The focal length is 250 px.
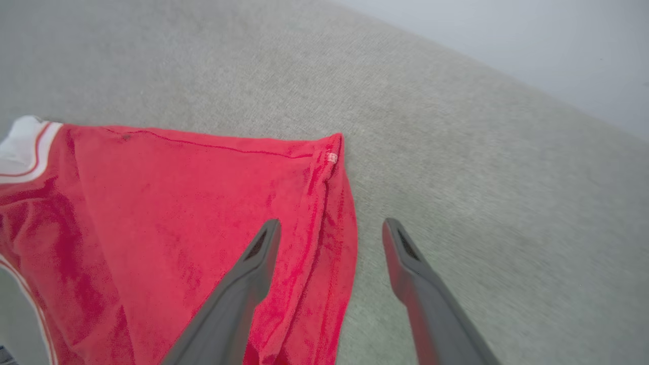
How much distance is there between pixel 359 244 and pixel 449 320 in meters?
0.127

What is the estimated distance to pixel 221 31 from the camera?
0.935 ft

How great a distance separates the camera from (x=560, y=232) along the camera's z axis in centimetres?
18.9

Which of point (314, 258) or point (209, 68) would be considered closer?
point (314, 258)

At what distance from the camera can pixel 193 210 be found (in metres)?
0.207

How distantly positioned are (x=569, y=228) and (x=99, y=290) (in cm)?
37.6

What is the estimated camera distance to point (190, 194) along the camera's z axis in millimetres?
211

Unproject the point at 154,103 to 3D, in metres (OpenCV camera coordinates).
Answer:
(-0.175, -0.082, 0.255)

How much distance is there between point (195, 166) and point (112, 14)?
0.942 feet

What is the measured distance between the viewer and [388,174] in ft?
0.688

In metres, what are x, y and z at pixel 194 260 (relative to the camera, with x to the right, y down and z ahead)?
(-0.100, 0.061, 0.194)

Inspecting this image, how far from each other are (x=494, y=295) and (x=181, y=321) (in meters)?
0.227

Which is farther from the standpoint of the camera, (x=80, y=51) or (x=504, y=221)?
(x=80, y=51)

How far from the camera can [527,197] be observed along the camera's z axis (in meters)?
0.199

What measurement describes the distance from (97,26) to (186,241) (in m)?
0.335

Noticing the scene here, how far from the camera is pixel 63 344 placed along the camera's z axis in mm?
178

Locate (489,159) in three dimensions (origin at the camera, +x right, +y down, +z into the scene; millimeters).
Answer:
(142, -19, 211)

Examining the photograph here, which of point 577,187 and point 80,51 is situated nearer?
point 577,187

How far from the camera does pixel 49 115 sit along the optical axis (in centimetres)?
27.0

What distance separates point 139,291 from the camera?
18.8cm

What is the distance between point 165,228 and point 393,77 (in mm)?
247
